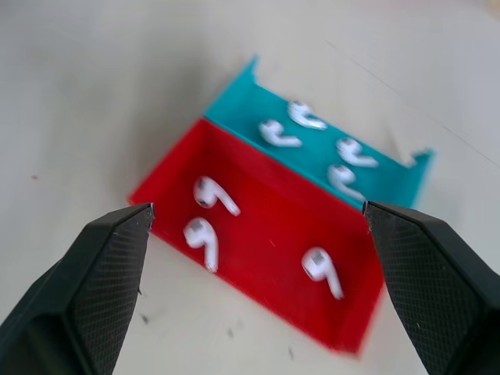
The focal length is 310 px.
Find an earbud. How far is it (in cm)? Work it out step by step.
Location: (208, 191)
Edges: (207, 207), (224, 190)
Apparent size = √((224 - 207)² + (207 - 190)²) = 24 px
Real size ≈ 1.7 cm
Distance from the camera = focal length × real size / apparent size = 310 × 1.7 / 24 = 22.0 cm
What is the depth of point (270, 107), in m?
0.273
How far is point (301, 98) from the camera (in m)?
0.302
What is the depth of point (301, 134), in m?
0.265
